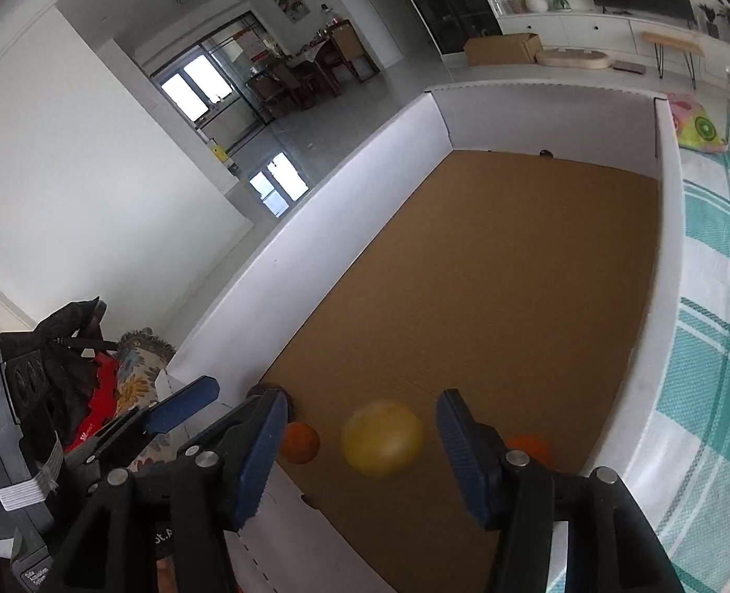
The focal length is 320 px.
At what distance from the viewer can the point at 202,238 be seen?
1.775 meters

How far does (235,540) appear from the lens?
0.121 metres

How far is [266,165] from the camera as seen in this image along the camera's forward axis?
9.189 ft

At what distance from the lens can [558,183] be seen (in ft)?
0.915

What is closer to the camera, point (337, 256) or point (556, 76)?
point (337, 256)

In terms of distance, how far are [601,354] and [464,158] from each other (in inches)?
12.03

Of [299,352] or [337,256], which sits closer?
[299,352]

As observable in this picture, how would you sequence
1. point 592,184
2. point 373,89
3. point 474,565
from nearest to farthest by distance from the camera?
point 474,565
point 592,184
point 373,89

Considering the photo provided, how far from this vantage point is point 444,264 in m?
0.291

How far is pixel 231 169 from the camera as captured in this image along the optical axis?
3.308 metres

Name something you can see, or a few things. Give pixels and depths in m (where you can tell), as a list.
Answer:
- yellow pear [382, 445]: 0.174 m
- teal checked tablecloth [720, 331]

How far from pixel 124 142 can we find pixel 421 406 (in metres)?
1.926

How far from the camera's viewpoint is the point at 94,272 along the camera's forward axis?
1.408 metres

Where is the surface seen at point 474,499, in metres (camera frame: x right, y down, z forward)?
(0.027, 0.050, 0.064)

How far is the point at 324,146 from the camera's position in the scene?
92.83 inches

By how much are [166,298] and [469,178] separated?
6.599ft

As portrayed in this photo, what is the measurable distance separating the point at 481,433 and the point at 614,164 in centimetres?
35.0

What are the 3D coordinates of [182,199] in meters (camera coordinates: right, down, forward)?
(-1.053, -0.579, 1.592)
